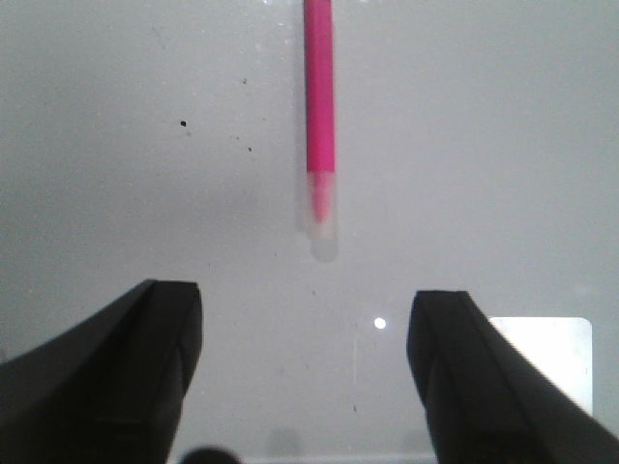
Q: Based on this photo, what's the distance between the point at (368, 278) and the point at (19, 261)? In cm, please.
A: Just about 19.9 centimetres.
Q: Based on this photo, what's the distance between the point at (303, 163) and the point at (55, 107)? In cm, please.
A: Just about 15.0 centimetres.
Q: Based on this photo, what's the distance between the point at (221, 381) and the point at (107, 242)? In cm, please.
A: Just about 10.2 centimetres.
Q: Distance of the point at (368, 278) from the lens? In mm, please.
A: I'd say 262 millimetres.
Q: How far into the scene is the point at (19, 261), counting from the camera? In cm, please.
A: The camera is 27.4 centimetres from the point at (19, 261).
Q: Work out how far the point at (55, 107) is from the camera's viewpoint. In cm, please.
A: 28.1 centimetres, roughly.
